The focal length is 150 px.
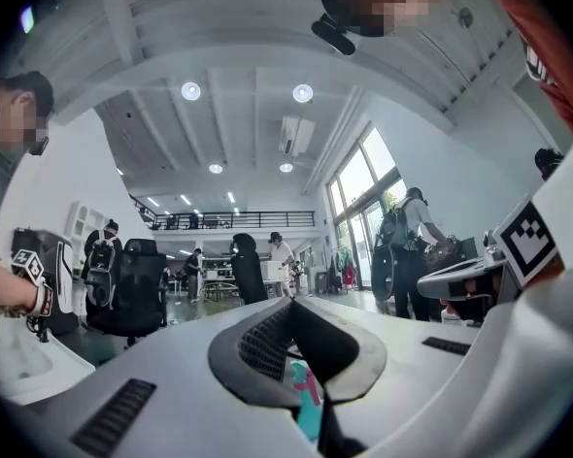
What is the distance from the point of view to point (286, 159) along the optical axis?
6.55 metres

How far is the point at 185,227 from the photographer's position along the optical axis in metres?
6.39

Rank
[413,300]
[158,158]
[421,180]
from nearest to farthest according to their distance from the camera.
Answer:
[413,300], [421,180], [158,158]

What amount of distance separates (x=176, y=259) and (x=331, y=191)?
27.977 ft

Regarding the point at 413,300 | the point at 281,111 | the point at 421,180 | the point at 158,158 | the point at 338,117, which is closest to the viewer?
the point at 413,300

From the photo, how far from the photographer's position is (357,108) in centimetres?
337.9

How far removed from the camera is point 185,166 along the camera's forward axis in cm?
650.0

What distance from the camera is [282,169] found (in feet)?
19.67

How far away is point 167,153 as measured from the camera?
17.206ft

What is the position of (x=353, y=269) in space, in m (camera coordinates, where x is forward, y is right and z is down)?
(4.451, 2.154, 1.322)

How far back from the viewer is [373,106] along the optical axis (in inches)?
111.96

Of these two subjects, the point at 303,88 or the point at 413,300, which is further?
the point at 303,88

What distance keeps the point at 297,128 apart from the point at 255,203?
3.83m

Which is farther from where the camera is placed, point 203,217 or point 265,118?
point 203,217

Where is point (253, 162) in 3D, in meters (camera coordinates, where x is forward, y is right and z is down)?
(6.896, -1.639, -3.326)

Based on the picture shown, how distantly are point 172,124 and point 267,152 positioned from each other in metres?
4.25

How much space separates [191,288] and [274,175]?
20.540 ft

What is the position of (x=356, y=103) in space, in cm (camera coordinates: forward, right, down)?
(323.8, 204.5, -368.9)

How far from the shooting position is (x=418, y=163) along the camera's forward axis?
6.731 feet

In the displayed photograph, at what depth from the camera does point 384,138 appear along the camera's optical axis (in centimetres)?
275.0

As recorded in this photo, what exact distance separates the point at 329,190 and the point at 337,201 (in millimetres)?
819

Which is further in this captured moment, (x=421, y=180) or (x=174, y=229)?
(x=174, y=229)

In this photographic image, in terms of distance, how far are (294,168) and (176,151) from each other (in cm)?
578.1
